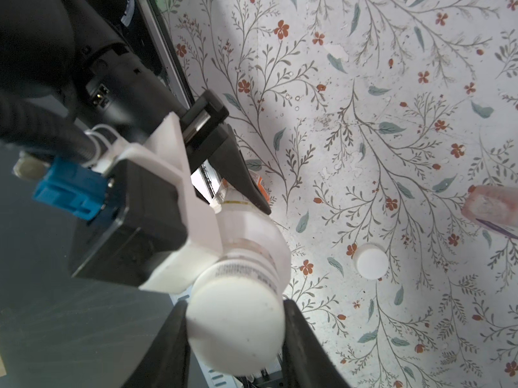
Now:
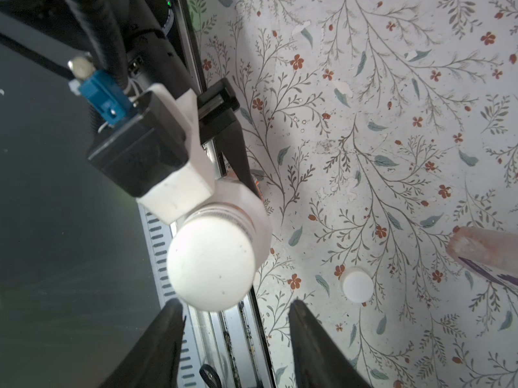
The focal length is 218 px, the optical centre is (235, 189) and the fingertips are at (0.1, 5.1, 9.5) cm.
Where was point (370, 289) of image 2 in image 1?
[385, 263]
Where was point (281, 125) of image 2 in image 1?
[273, 106]
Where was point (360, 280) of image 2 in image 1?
[374, 255]
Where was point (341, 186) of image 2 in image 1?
[345, 163]
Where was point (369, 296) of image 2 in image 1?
[384, 270]
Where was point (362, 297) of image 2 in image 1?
[378, 273]
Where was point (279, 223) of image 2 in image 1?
[284, 211]
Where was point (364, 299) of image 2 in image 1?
[379, 274]
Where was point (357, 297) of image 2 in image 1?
[371, 273]
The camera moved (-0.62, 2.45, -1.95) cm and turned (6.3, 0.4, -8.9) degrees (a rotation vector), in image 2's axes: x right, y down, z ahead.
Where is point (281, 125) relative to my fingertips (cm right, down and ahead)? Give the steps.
Same point in image 1: (273, 106)
Lens distortion: small
Corrected for the turn = (273, 106) rotated by (-6.3, -0.4, 8.9) degrees = (280, 139)
Parallax in y = 139 - 125 = 14 px
Pixels from centre = 139 - 189 = -50 px
Depth = (focal length × move down - pixels from centre × move ahead) / parallax = (218 × 2.45 - (-50) × (-1.95)) / 14 = (534.1 - 97.5) / 14 = 436.6 / 14 = 31.2 cm
Right of the camera ≈ 6.6 cm
Down from the camera ≈ -8.6 cm
From the fingertips = (right, down, depth) - fingertips = (6.6, -8.6, 31.2) - (0.1, 5.1, 9.5) = (6.5, -13.7, 21.7) cm
Would closing now pinch that exact spot? no
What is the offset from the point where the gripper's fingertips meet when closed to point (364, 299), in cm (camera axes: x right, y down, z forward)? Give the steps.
Same point in image 1: (379, 274)
Lens distortion: small, but non-square pixels can throw off triangulation
Estimated depth ≈ 28.3 cm
Right of the camera ≈ 16.7 cm
Down from the camera ≈ 13.3 cm
From the fingertips = (right, down, depth) - fingertips = (16.7, 13.3, 28.3) - (0.1, 5.1, 9.5) = (16.6, 8.2, 18.8) cm
Would closing now pinch that exact spot? no
